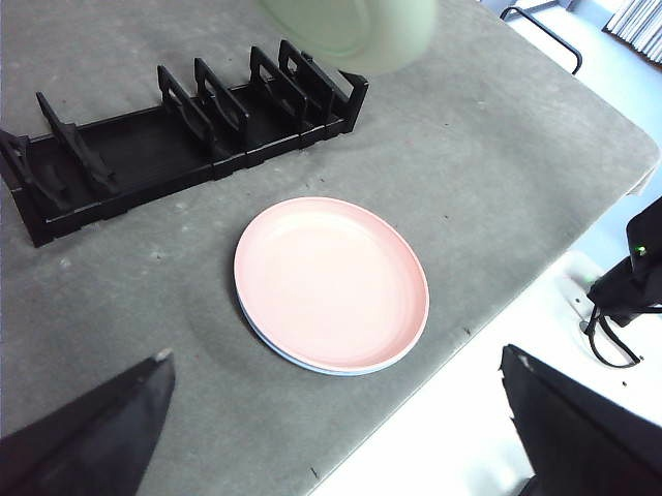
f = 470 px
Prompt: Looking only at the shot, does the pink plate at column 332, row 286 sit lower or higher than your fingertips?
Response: higher

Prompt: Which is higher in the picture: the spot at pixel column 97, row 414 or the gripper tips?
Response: the gripper tips

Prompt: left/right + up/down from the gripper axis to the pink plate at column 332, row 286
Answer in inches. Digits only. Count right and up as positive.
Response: (-0.3, -5.4)

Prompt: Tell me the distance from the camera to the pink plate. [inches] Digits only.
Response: 19.1

